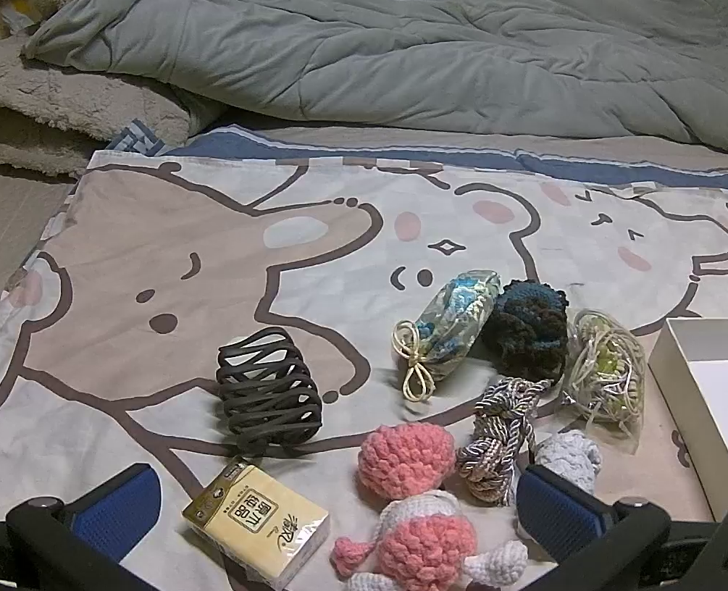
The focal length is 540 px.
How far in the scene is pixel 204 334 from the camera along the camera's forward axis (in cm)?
44.3

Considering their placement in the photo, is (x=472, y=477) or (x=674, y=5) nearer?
(x=472, y=477)

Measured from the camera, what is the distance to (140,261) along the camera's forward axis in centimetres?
51.0

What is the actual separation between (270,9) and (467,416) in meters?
0.717

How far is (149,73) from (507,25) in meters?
0.665

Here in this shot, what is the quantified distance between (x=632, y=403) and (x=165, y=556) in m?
0.342

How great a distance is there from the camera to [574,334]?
1.296ft

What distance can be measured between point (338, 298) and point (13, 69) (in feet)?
1.913

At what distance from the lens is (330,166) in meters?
0.635

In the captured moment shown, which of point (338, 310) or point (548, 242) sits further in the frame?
point (548, 242)

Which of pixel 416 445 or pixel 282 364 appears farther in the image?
pixel 282 364

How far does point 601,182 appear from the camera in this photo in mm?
686

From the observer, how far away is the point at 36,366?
390mm

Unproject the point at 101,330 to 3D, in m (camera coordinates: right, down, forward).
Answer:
(-0.229, 0.028, 0.434)

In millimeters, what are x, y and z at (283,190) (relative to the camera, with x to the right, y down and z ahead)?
(-91, -121, 608)

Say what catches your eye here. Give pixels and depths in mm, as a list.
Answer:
- tissue pack (257,529): 287 mm
- cartoon sheet (123,264): 503 mm

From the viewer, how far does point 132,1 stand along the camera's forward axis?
63.3cm

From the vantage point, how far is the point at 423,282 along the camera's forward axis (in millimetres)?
498
